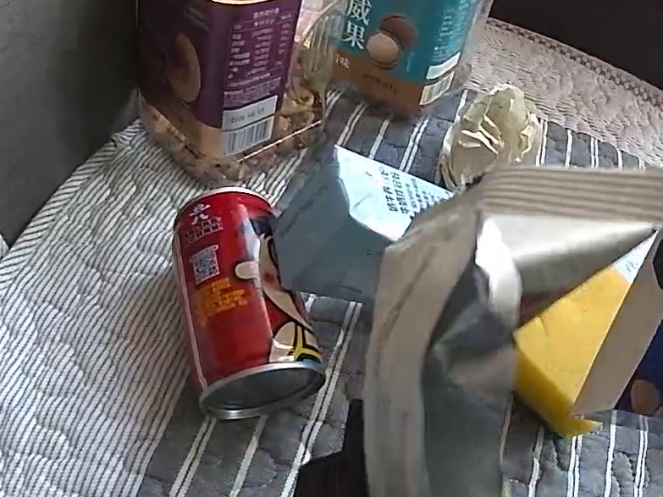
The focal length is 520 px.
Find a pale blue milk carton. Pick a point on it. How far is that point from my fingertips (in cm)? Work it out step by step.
Where the fingertips would meet: at (392, 424), depth ≈ 13.1 cm
Pale blue milk carton: at (345, 236), depth ≈ 17.5 cm
Ahead = object depth - fingertip depth = 17.5 - 13.1 = 4.4 cm
Right of the fingertips ≈ -1.6 cm
Down from the fingertips ≈ -5.2 cm
Distance = √(ahead² + right² + down²) = √(4.4² + (-1.6)² + (-5.2)²) = 7.0 cm
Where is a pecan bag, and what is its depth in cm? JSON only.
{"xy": [440, 396], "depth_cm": 6.2}
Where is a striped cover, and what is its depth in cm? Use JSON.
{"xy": [35, 415], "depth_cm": 18.3}
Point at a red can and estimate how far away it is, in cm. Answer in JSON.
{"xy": [245, 305], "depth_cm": 18.5}
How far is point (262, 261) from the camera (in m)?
0.199
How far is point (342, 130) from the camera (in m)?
0.314
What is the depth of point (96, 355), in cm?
20.4
